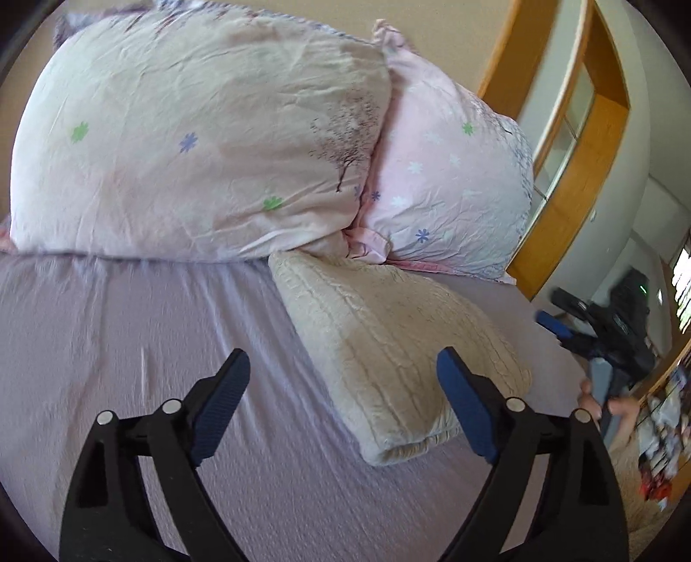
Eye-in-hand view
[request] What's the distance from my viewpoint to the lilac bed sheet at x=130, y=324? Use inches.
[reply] About 6.8 in.
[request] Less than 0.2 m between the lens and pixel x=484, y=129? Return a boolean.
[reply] false
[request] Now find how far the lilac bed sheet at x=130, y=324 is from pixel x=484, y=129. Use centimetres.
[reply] About 57.2 cm.
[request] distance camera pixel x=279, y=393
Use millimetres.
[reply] Looks like 187 mm.
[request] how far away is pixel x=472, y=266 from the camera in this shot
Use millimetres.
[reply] About 515 mm from the camera.
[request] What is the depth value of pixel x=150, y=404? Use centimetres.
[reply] I'd estimate 13.3 cm.
